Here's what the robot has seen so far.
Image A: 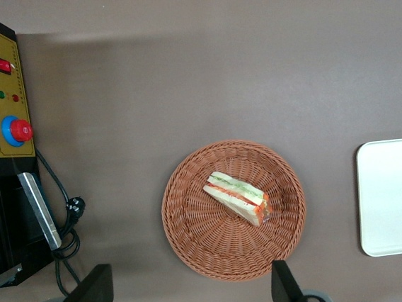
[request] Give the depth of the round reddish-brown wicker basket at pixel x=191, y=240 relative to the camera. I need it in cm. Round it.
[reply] 59 centimetres
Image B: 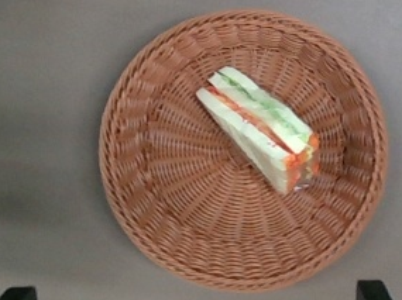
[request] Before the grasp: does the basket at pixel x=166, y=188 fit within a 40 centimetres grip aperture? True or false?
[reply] true
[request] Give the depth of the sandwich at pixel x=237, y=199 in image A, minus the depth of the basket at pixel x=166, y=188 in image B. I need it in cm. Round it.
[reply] -9 centimetres
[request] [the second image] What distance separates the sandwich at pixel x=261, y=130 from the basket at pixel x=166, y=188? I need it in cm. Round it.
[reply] 15 centimetres
